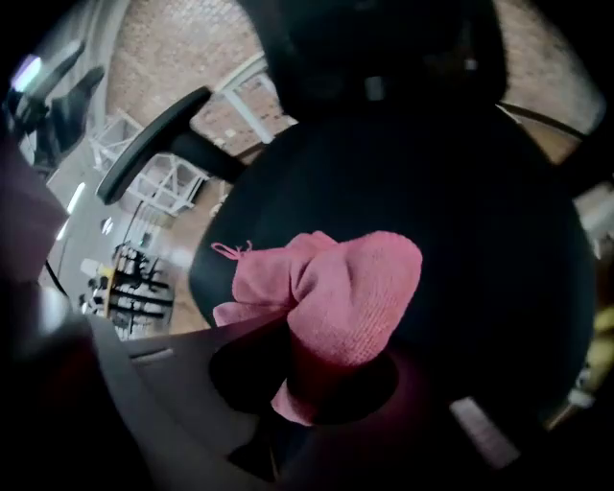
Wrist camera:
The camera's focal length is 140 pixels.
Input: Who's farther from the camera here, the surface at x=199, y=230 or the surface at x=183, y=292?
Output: The surface at x=199, y=230.
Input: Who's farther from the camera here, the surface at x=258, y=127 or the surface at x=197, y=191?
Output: The surface at x=197, y=191.
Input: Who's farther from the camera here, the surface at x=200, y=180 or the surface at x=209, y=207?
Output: The surface at x=200, y=180.
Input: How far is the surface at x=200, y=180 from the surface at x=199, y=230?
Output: About 121 centimetres.
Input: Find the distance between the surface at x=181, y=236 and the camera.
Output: About 169 centimetres.
